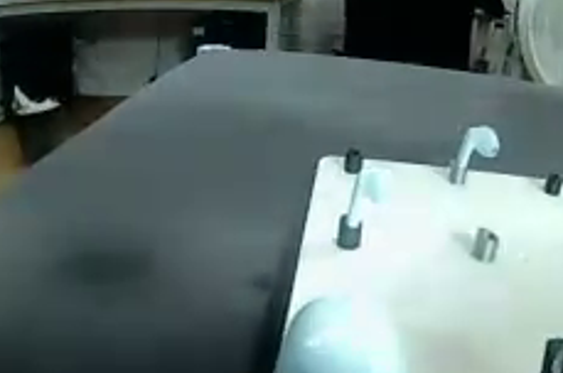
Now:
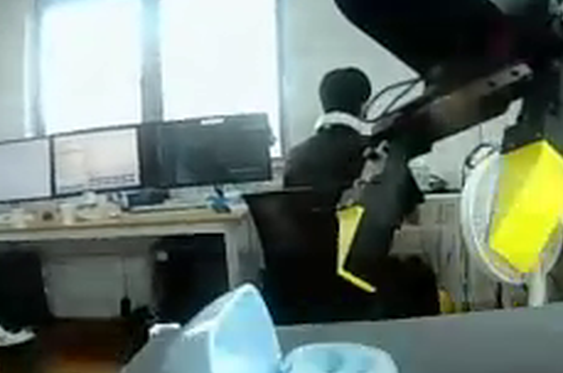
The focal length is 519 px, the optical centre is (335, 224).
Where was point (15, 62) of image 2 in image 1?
out of view
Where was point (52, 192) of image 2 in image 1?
out of view
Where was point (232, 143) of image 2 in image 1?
out of view
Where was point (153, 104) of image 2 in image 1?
out of view
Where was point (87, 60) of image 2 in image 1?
out of view
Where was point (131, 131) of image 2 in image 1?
out of view
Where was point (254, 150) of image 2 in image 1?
out of view
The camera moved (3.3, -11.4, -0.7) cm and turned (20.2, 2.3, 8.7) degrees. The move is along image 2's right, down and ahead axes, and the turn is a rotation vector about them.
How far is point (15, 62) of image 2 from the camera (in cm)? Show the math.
In image 1: out of view, so can't triangulate
Depth by eye ~ 267.9 cm
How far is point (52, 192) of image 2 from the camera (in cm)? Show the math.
In image 1: out of view, so can't triangulate
Depth by eye ~ 243.2 cm
